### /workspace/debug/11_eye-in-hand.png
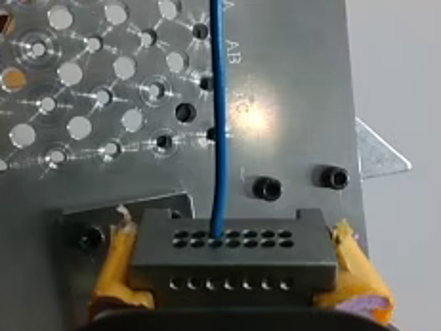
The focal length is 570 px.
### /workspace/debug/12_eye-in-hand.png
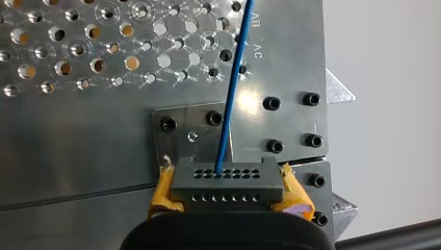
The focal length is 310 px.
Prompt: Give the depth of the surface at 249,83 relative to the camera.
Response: 21.4cm

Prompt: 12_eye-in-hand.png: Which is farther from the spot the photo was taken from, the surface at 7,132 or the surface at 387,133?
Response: The surface at 387,133

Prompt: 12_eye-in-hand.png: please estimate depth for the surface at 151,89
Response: 20.0cm

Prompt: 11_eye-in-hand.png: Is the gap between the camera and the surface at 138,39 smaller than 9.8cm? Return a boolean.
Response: False

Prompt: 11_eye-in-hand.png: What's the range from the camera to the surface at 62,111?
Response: 21.2cm

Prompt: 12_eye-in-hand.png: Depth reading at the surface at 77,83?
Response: 19.1cm

